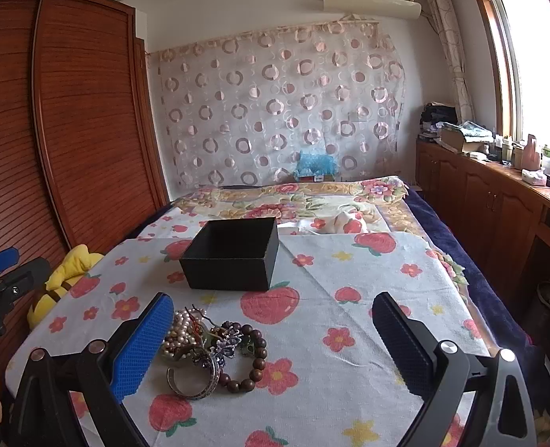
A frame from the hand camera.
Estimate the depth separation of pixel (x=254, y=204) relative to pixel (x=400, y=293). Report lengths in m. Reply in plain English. My estimate is 1.12 m.
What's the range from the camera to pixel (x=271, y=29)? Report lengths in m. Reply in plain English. About 1.65 m.
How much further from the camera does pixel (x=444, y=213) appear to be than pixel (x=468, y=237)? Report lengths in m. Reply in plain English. About 0.32 m further away.
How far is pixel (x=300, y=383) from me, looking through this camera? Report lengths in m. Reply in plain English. It's about 0.20 m away.
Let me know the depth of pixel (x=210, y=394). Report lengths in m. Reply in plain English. Close to 0.20 m.
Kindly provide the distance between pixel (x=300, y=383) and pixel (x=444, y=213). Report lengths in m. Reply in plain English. Close to 1.89 m.
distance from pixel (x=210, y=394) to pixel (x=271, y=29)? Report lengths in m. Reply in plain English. About 2.39 m.
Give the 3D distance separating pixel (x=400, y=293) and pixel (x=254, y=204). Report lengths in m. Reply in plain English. Close to 1.18 m.
